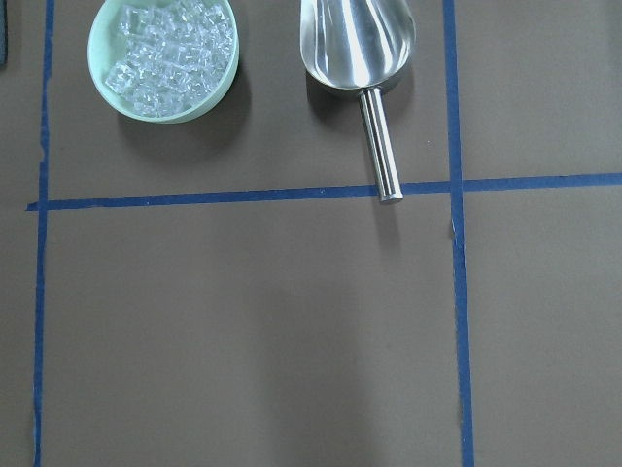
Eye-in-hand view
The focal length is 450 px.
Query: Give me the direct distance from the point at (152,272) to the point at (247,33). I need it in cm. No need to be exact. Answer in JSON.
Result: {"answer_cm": 25}
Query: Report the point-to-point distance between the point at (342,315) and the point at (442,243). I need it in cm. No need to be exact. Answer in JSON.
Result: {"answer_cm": 11}
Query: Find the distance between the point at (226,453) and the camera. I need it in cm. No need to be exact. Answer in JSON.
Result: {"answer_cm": 41}
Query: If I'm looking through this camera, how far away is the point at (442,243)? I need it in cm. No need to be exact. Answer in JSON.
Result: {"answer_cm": 39}
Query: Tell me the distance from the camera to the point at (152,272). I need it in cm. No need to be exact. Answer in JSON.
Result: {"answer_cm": 43}
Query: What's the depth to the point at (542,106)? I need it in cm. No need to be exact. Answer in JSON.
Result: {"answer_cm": 39}
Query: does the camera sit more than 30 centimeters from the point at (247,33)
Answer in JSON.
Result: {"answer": true}
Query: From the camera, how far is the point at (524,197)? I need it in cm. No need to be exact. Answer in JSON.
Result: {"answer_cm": 38}
